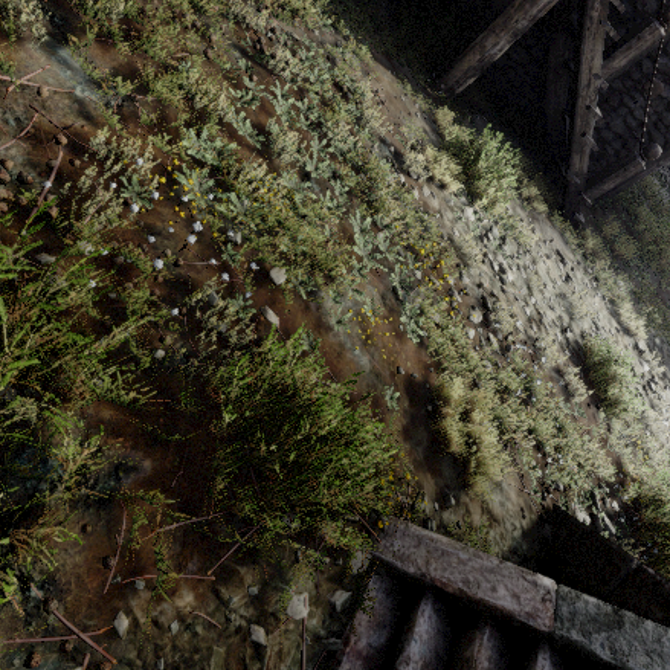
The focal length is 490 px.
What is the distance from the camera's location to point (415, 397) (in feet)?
13.3

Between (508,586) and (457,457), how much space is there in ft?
4.27

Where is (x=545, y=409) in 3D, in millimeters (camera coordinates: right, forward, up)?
(2201, 5149, -774)

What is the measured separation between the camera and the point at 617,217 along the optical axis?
11.6m

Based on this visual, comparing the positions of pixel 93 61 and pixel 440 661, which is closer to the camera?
pixel 440 661

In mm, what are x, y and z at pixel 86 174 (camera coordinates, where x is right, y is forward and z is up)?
(-1491, 2890, 964)

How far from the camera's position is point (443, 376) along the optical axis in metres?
4.47

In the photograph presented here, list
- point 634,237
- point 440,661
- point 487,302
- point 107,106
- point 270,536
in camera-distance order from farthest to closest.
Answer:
1. point 634,237
2. point 487,302
3. point 107,106
4. point 440,661
5. point 270,536

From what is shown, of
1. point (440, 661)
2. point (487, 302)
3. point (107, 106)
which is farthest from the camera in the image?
point (487, 302)

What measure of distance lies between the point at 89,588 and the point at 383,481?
1.83 m

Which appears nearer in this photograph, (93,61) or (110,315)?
(110,315)

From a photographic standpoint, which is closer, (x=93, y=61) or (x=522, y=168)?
(x=93, y=61)

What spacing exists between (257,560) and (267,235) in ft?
7.27

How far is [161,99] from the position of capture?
11.6ft

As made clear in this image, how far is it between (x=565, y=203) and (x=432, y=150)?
173 inches

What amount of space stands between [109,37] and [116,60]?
0.72 ft

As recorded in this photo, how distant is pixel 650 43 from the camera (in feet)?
23.6

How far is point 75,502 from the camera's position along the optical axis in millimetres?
2150

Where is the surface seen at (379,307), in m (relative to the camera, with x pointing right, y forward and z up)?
(0.38, 4.19, 0.24)

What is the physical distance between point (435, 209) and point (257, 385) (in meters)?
3.96

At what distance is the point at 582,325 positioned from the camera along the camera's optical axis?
7608 mm

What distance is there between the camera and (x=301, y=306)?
11.9 ft

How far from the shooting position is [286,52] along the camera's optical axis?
4810 mm
